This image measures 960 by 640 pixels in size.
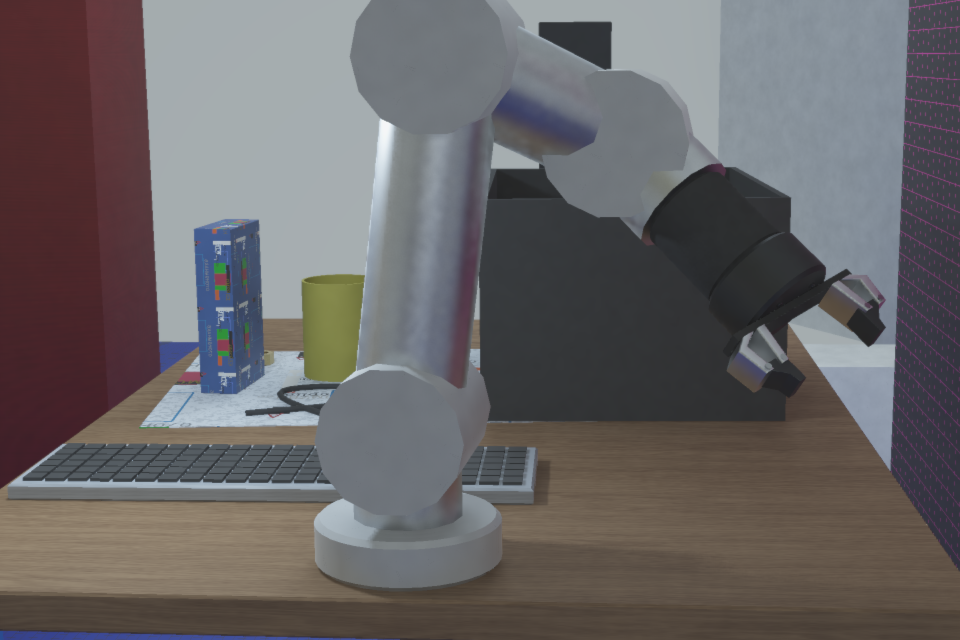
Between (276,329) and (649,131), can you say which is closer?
(649,131)

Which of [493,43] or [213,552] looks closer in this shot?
[493,43]

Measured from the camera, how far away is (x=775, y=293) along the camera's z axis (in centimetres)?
97.1

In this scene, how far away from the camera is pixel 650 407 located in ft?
4.770

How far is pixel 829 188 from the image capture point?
248.10 inches

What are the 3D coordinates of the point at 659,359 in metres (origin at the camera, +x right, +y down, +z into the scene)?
(0.176, 0.039, 1.445)

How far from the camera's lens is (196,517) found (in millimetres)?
1169

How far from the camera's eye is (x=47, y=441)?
330.7cm

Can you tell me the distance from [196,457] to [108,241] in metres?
2.099

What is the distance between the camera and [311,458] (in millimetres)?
1274

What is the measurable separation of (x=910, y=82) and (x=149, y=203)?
7.032ft

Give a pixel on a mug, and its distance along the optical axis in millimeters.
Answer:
[331,325], 1636 millimeters

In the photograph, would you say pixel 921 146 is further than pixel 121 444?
Yes

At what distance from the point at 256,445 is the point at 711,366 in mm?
450

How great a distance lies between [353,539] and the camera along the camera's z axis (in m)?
1.005

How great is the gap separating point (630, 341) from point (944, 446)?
49.6 cm

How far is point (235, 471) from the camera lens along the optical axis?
4.056ft

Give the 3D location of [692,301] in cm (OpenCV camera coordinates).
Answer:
(20.7, -1.8, 143.4)
